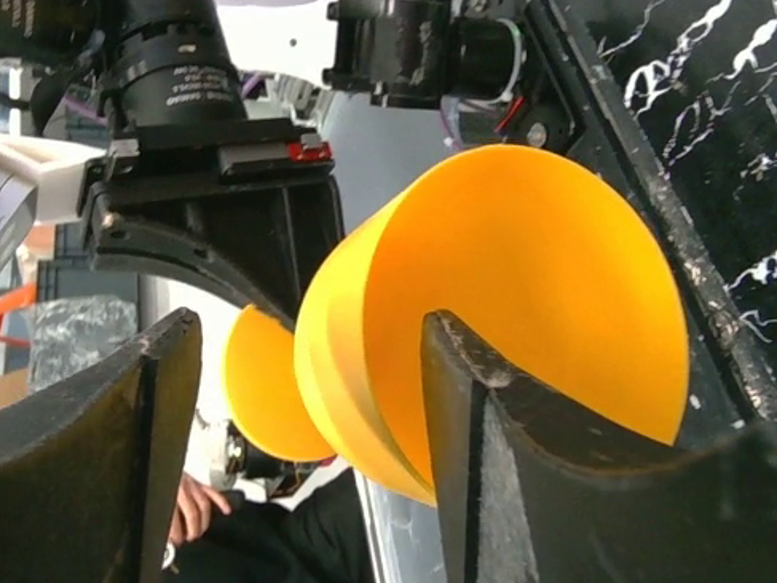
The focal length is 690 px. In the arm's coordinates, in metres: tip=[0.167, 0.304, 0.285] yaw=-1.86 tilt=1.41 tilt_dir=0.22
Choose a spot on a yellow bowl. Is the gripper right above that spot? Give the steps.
Yellow bowl: at (509, 241)
Spot straight below the gripper: (556, 320)
Offset right in the picture ≈ -0.002 m
Offset up in the picture ≈ 0.019 m
Picture right, in the arm's axes = (cos(yaw), sin(yaw)) = (cos(-1.86), sin(-1.86)) = (-0.285, -0.958)
Picture up, in the arm's axes = (-sin(yaw), cos(yaw)) = (0.958, -0.285)
Move = offset right · picture right + offset up · picture up = -0.002 · (-0.285, -0.958) + 0.019 · (0.958, -0.285) = (0.019, -0.003) m
New position = tip + move = (0.167, 0.304) + (0.019, -0.003) = (0.186, 0.301) m
Distance to move = √(0.019² + (-0.003)²) = 0.019 m
Lined up (within 0.02 m)? 0.019 < 0.02, so yes
